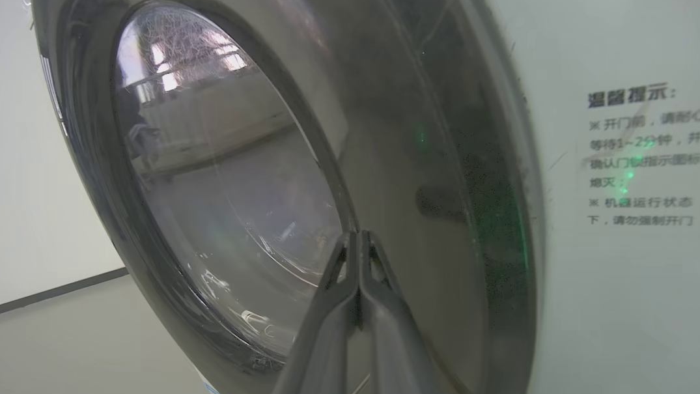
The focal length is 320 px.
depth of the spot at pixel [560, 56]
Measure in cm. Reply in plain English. The distance between the lens and the spot at pixel [560, 56] is 9 centimetres.
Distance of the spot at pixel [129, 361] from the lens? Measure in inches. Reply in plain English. In this image, the depth of the spot at pixel [129, 361] is roughly 32 inches.
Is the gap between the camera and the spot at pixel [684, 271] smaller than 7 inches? yes
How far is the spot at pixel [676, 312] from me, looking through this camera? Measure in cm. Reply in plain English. The spot at pixel [676, 312] lies at roughly 10 centimetres from the camera.
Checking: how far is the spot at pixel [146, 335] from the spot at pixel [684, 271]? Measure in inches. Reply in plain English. In the real scene, the spot at pixel [146, 335] and the spot at pixel [684, 271] are separated by 44 inches, point to point.
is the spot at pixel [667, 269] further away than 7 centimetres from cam yes
